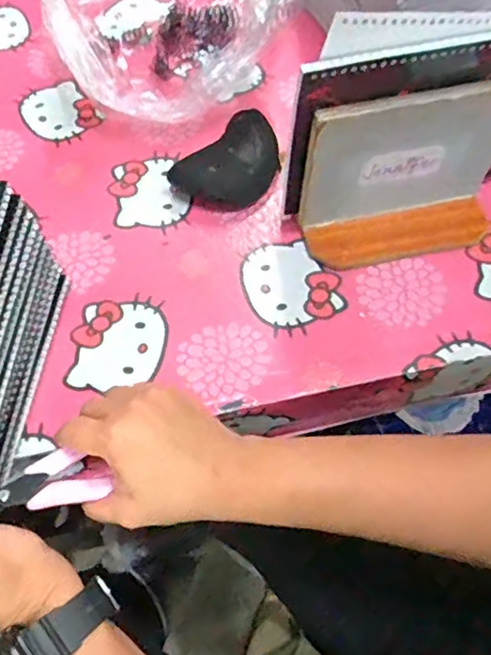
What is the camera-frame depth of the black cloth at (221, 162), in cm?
50.7
